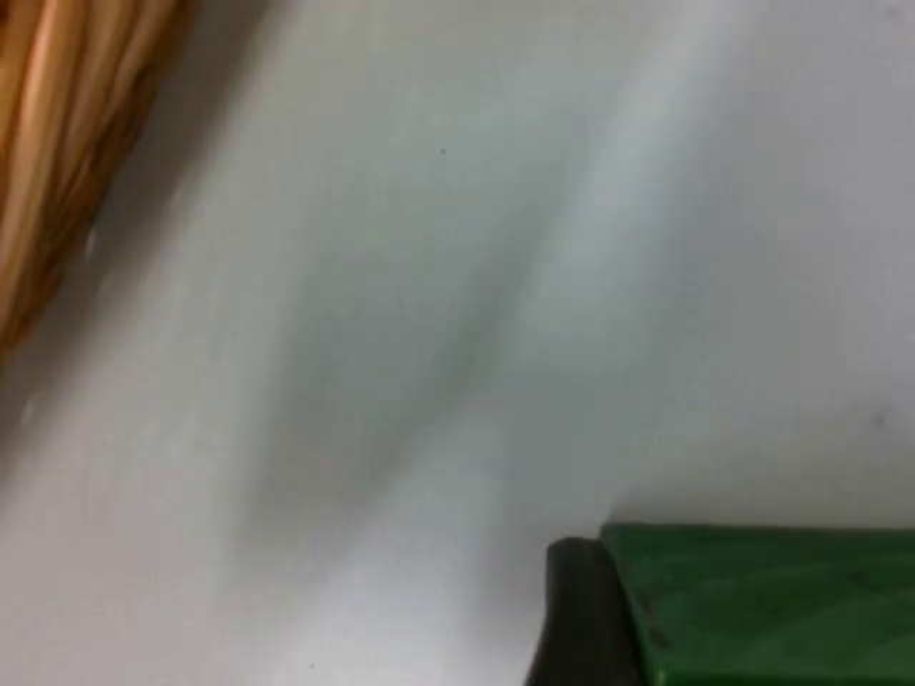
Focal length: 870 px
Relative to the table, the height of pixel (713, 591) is 22 mm.
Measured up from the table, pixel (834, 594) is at 22 mm.
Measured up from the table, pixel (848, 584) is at 18 mm.
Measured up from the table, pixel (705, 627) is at 31 mm.
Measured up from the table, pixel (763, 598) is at 23 mm.
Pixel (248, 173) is 0 mm above the table.
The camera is 126 mm above the table.
